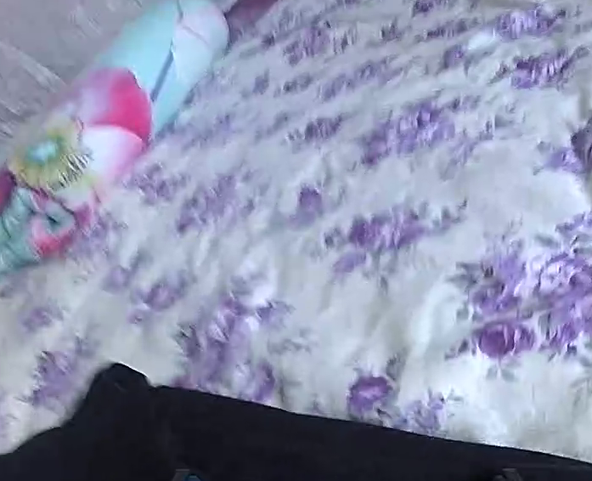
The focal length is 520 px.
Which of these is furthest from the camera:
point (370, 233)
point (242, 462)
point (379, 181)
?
point (379, 181)

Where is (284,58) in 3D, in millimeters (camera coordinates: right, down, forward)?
(-16, -215, 589)

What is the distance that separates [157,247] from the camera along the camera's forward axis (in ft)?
1.259

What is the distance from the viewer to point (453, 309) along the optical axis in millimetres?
178

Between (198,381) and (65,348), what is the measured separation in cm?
17.2

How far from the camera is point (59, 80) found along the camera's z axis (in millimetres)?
875

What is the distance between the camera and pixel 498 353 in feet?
0.509

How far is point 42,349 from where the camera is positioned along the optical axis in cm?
36.3

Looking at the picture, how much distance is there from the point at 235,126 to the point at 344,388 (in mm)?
373

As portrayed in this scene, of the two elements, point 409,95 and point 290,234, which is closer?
point 290,234

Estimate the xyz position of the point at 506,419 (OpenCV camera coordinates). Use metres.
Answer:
(0.062, 0.051, 0.138)

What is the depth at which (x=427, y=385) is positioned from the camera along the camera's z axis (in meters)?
0.159

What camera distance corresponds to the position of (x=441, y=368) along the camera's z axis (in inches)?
6.36

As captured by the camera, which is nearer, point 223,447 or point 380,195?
point 223,447

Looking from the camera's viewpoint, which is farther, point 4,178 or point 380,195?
point 4,178

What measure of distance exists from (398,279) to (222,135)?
1.101 feet

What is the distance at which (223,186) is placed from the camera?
39.8 cm

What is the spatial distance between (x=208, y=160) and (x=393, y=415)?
0.352 metres

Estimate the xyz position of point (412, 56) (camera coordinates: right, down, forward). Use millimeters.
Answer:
(91, -155, 407)

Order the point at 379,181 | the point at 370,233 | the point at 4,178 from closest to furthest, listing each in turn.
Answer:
the point at 370,233 < the point at 379,181 < the point at 4,178

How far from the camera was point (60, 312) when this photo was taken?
39.1cm

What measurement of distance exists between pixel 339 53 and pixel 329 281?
14.59 inches

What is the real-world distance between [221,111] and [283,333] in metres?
0.404
